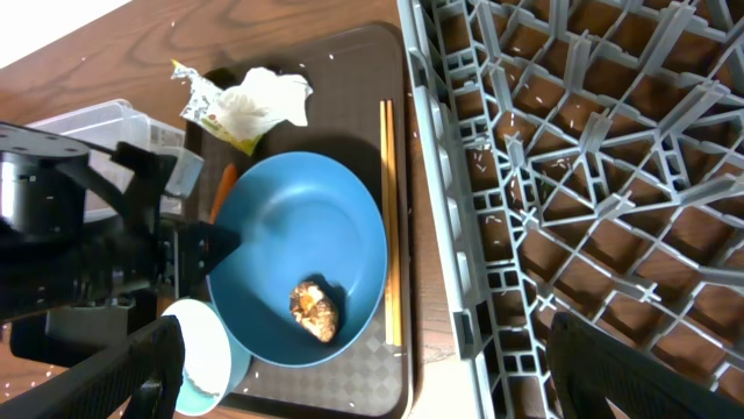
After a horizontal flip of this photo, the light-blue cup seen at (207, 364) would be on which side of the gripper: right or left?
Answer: right
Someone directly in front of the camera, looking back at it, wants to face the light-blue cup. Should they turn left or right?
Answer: right
